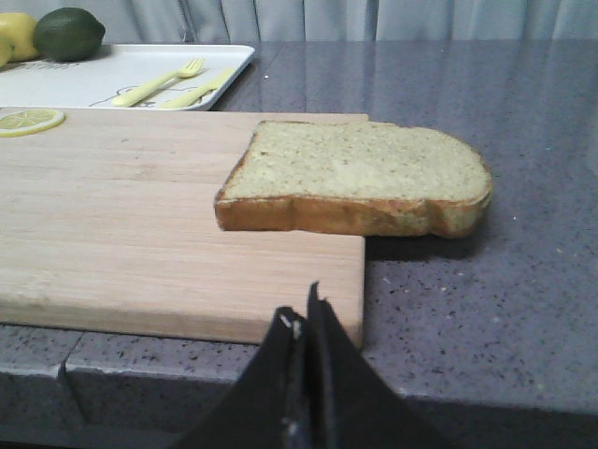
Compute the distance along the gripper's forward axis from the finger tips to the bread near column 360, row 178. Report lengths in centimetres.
Approximately 14.4 cm.
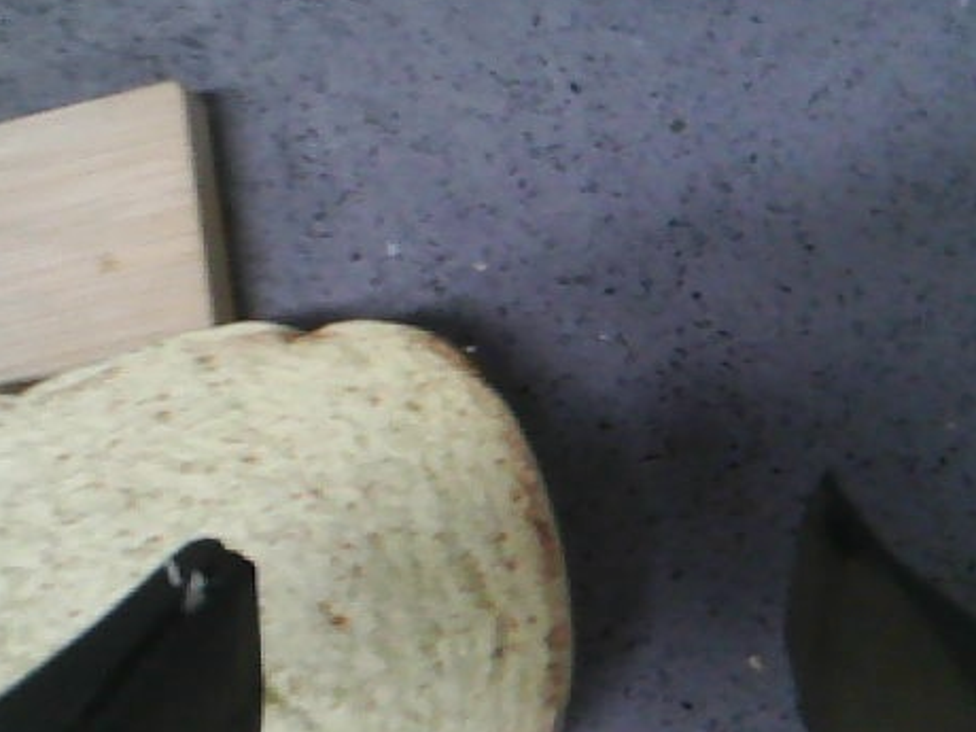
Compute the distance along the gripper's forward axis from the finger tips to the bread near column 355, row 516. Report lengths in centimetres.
Approximately 8.6 cm.
